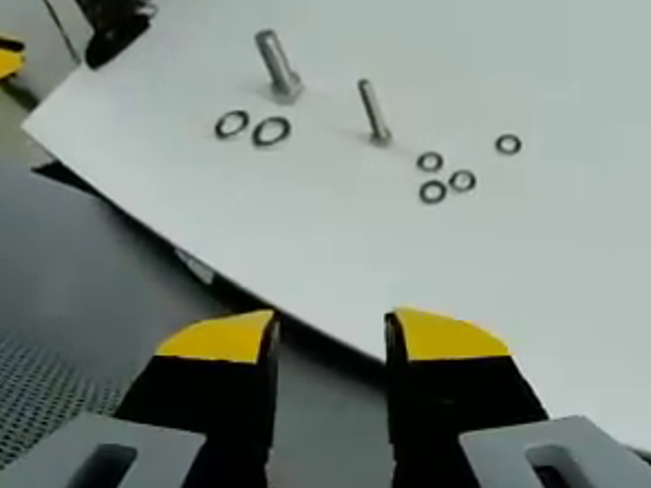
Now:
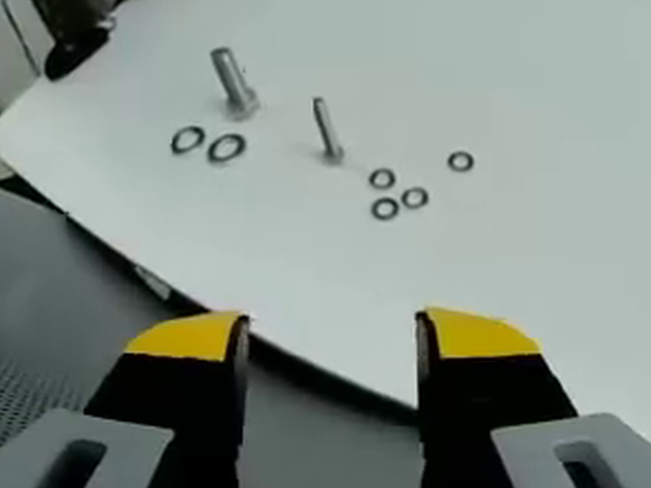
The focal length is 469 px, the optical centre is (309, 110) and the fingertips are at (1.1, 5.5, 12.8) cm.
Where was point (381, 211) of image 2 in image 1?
[429, 194]
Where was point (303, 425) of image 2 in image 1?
[343, 412]
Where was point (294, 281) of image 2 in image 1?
[340, 265]
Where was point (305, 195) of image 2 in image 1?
[351, 178]
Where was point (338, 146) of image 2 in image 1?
[385, 129]
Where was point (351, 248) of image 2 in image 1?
[397, 232]
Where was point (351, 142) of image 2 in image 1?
[398, 125]
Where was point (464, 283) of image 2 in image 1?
[503, 269]
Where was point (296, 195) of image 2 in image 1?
[342, 178]
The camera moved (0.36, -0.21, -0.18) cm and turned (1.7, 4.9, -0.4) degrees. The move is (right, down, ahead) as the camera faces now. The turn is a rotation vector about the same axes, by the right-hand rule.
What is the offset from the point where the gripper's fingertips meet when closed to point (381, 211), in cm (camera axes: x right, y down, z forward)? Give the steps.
In image 1: (429, 194)
Lens distortion: small
With the camera's turn undone = (429, 194) rotated by (-1.7, -4.9, 0.4) degrees = (387, 208)
Disparity in x = 387 − 381 = 6 px, too small to triangulate
Depth by eye ≈ 32.2 cm
Right of the camera ≈ 5.1 cm
Down from the camera ≈ 7.1 cm
From the fingertips = (right, down, depth) − fingertips = (5.1, 7.1, 32.2) − (1.1, 5.5, 12.8) = (4.0, 1.6, 19.4) cm
Is that point where the fingertips would close? no
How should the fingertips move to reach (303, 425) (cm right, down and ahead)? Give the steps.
In image 1: (343, 412)
Lens distortion: too large to triangulate
Depth by eye ≈ 22.7 cm
Right of the camera ≈ -0.4 cm
Down from the camera ≈ 18.2 cm
From the fingertips = (right, down, depth) − fingertips = (-0.4, 18.2, 22.7) − (1.1, 5.5, 12.8) = (-1.5, 12.7, 9.9) cm
Is that point where the fingertips would close? no
